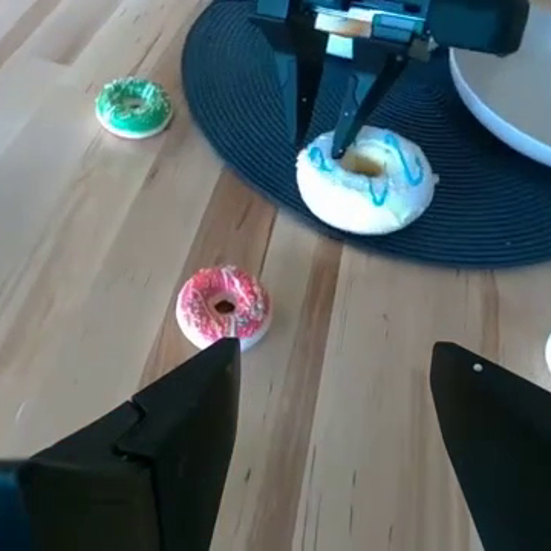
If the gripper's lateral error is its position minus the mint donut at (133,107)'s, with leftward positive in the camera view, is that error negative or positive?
Negative
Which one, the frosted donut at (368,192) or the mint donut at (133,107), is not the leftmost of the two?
The frosted donut
